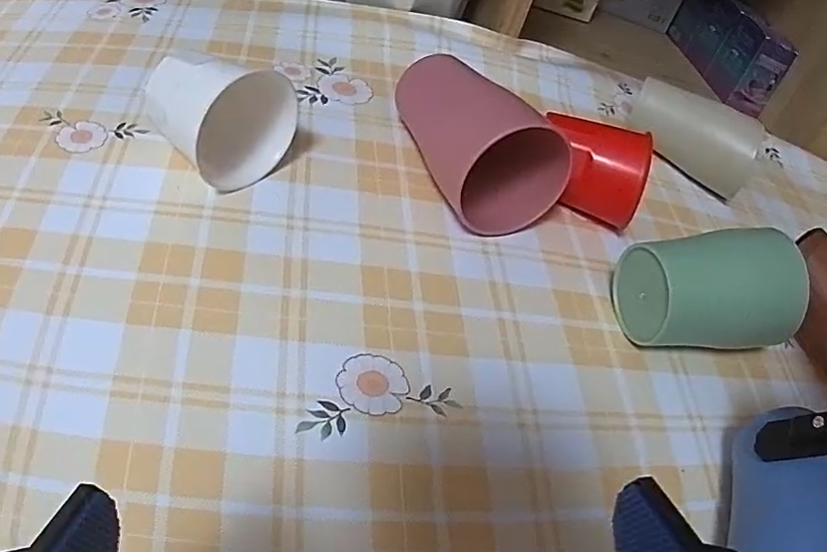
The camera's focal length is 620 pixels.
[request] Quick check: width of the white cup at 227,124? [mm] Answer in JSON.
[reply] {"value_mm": 58}
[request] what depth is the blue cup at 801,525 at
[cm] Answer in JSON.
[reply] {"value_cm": 19.5}
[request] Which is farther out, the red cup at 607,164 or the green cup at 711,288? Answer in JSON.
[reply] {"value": "red cup"}
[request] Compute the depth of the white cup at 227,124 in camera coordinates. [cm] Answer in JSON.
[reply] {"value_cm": 29.5}
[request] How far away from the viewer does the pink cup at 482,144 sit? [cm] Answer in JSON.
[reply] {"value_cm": 28.3}
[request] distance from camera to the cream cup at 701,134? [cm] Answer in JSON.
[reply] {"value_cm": 40.2}
